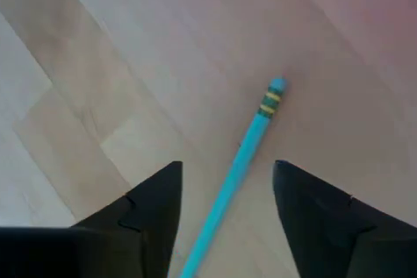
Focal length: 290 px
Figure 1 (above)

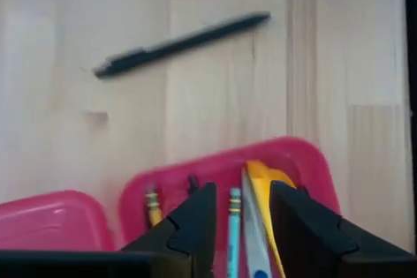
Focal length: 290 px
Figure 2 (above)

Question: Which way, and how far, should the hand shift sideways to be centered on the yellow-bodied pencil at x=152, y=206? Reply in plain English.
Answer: In the left-right direction, the yellow-bodied pencil at x=152, y=206 is displaced from the claw by 5.0 cm to the left.

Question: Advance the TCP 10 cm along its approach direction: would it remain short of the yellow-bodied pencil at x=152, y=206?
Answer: no

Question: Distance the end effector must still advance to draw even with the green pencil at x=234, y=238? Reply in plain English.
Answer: Projected onto the approach axis, the distance from the fingertips to the green pencil at x=234, y=238 comes to 6.8 cm.

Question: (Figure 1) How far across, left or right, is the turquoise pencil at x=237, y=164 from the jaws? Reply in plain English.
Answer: To line the gripper up with the turquoise pencil at x=237, y=164, it needs to move 0.9 cm to the right.

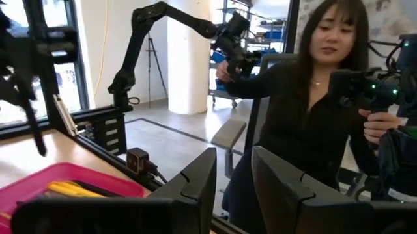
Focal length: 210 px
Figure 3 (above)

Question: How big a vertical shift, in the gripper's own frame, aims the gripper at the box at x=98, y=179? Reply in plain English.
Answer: The gripper's vertical error to the box at x=98, y=179, expressed in its own frame, is 19.6 cm down.

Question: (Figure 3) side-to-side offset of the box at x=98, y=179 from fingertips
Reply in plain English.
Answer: To line the gripper up with the box at x=98, y=179, it needs to move 23.1 cm to the left.

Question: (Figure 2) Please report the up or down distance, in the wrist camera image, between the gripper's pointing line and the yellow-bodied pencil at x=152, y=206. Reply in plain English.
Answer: The tool-frame vertical offset from the gripper line to the yellow-bodied pencil at x=152, y=206 comes out to 5.5 cm down.

